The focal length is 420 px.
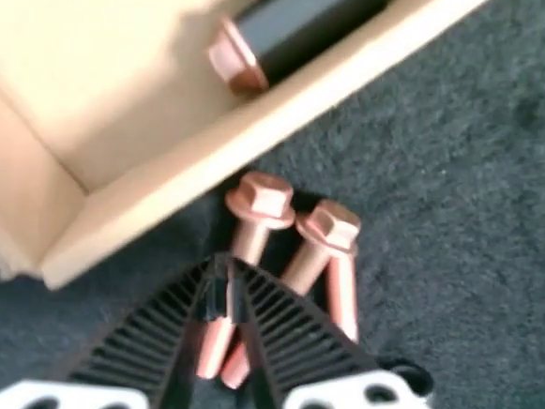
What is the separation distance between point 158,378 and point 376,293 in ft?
0.285

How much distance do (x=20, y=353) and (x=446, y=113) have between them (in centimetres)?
16.9

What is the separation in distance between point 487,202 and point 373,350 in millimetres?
65

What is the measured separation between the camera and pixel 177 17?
118 mm

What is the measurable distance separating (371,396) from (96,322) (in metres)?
0.111

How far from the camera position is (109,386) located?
79 millimetres

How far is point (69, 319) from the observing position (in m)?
0.152

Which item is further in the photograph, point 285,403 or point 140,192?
point 140,192

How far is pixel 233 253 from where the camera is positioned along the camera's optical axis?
136 millimetres

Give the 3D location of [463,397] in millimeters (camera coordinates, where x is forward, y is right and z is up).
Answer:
(160, 72, -72)

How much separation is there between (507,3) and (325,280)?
9.6 cm

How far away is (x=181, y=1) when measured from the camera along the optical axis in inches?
4.58

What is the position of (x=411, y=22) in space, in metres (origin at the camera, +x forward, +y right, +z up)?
(0.086, 0.028, 0.037)

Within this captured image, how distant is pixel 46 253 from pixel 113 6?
0.069 meters

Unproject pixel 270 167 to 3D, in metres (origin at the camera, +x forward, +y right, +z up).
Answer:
(0.132, -0.001, 0.012)

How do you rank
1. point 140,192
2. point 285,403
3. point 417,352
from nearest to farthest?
point 285,403 < point 140,192 < point 417,352

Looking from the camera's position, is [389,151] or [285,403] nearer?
[285,403]

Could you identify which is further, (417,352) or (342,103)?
(417,352)

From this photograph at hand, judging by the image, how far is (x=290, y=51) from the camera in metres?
0.108

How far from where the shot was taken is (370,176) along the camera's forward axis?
13.2 centimetres

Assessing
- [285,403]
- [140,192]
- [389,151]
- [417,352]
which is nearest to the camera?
[285,403]

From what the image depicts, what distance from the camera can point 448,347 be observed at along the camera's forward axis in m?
0.153

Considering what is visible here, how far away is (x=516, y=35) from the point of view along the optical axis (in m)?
0.118
